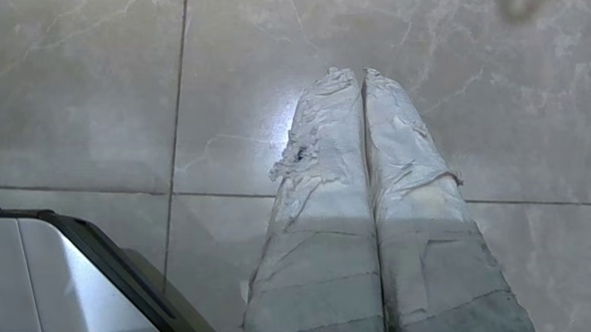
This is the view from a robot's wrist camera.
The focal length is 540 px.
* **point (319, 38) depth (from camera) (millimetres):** 700
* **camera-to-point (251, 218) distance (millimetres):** 679
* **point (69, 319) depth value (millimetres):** 430
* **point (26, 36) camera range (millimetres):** 716
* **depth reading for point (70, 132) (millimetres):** 700
